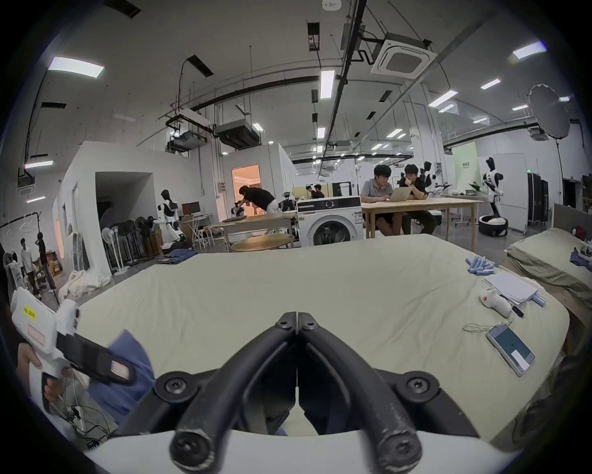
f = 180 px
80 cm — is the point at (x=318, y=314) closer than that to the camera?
Yep.
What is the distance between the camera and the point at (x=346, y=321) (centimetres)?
Approximately 39.4 cm.
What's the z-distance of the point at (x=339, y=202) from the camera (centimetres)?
The camera is 149.7 cm from the point at (x=339, y=202).
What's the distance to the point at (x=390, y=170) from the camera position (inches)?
78.4 in or so.
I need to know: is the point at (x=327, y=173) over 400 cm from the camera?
Yep.
